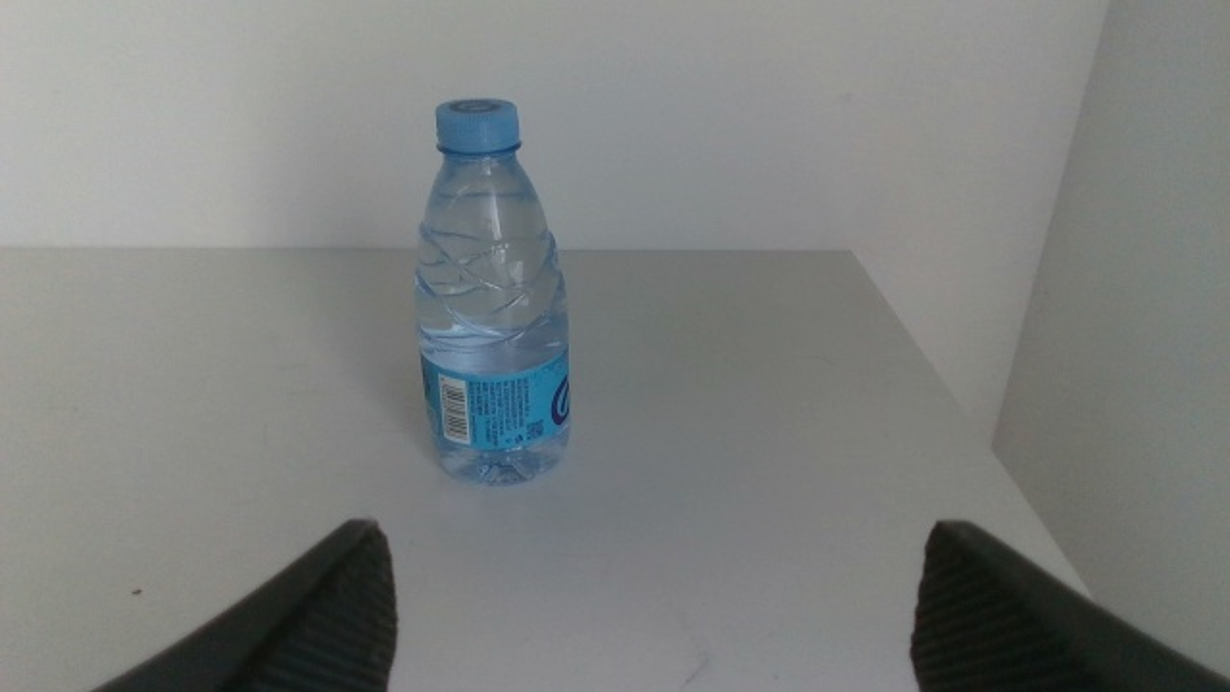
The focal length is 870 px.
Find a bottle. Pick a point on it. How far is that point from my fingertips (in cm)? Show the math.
Where the fingertips would meet: pixel (663, 576), depth ≈ 11.9 cm
Bottle: pixel (489, 279), depth ≈ 35.2 cm
Ahead = object depth − fingertip depth = 35.2 − 11.9 = 23.3 cm
Right of the fingertips ≈ -5.8 cm
Down from the fingertips ≈ -5.8 cm
Distance = √(ahead² + right² + down²) = √(23.3² + (-5.8)² + (-5.8)²) = 24.7 cm
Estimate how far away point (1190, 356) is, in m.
0.53
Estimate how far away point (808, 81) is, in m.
0.61
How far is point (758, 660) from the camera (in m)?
0.33
